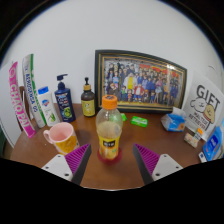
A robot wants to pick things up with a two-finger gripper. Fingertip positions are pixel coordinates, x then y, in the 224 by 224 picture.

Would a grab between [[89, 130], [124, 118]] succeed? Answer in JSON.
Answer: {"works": false, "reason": "misses"}

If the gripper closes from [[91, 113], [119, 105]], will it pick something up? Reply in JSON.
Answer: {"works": true}

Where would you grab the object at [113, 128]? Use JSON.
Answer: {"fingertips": [[95, 113], [123, 113]]}

